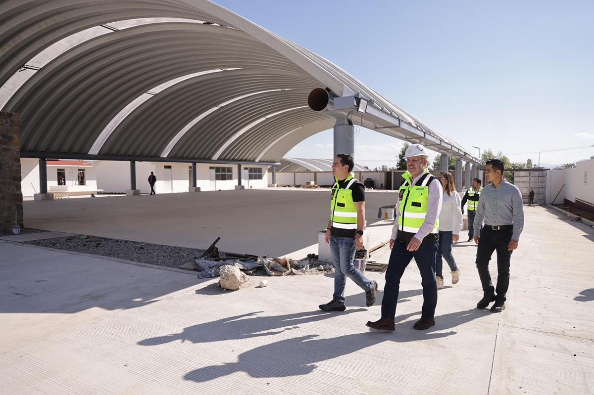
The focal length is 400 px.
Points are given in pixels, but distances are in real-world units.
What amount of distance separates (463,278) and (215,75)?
20.8 metres

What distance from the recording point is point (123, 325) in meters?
4.66

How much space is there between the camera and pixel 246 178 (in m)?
48.2

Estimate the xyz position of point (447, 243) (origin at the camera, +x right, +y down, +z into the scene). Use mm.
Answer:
(2315, 709, 6145)

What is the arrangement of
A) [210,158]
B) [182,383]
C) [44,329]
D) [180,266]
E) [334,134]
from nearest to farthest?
1. [182,383]
2. [44,329]
3. [180,266]
4. [334,134]
5. [210,158]

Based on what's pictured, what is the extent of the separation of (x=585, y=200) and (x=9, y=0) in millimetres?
25980

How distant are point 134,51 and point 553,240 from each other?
62.2 feet

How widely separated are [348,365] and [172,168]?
3856 centimetres

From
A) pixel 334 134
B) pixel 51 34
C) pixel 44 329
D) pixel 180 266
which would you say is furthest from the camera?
pixel 51 34

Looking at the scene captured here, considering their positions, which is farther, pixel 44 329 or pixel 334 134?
pixel 334 134

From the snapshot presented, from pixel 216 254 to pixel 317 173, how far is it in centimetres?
4499

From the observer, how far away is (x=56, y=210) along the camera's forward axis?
19219mm

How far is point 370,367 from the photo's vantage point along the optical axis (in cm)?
364

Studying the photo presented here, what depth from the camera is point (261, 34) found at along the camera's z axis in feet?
36.1

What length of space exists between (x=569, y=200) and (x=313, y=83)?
54.4 feet

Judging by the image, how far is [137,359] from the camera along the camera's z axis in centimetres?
382

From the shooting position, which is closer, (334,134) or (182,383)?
(182,383)

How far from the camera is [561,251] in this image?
9.25m

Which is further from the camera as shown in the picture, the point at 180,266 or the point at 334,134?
the point at 334,134

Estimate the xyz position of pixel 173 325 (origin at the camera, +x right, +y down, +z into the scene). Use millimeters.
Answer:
(-1449, 1493, 4660)

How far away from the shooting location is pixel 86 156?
2728 centimetres

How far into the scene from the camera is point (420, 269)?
4496 mm

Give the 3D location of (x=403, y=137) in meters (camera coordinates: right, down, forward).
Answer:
(4.23, -2.38, 15.83)
